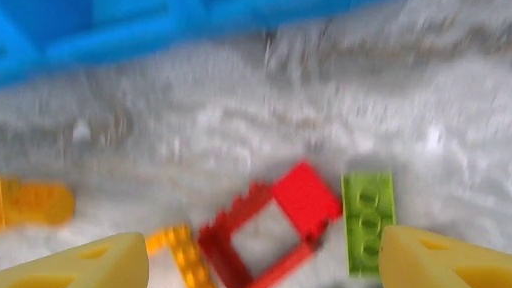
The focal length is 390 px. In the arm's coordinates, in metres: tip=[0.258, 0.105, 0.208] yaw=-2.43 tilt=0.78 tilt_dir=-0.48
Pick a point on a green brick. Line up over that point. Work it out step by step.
Green brick: at (367, 191)
Spot straight below the gripper: (355, 219)
Error right in the image ≈ 0.009 m
Error up in the image ≈ 0.018 m
Image right, in the arm's axes = (cos(yaw), sin(yaw)) = (cos(-2.43), sin(-2.43)) = (-0.757, -0.653)
Image up, in the arm's axes = (-sin(yaw), cos(yaw)) = (0.653, -0.757)
Move = error right * image right + error up * image up = 0.009 * (-0.757, -0.653) + 0.018 * (0.653, -0.757) = (0.005, -0.020) m
Goal = tip + move = (0.258, 0.105) + (0.005, -0.020) = (0.263, 0.085) m
Length of the move = sqrt(0.005^2 + (-0.020)^2) = 0.021 m
Lined up already (within 0.02 m)? 0.021 >= 0.02, so no
